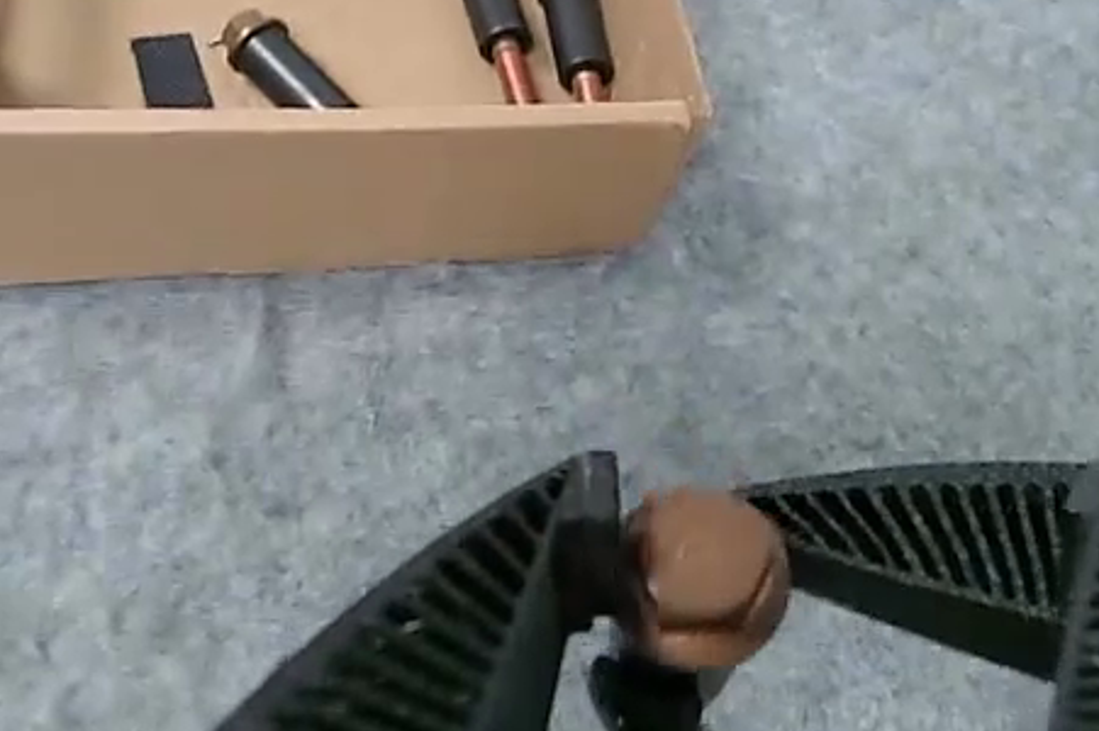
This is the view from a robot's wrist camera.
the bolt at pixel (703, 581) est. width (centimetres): 1.8
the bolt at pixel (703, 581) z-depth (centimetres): 12.4
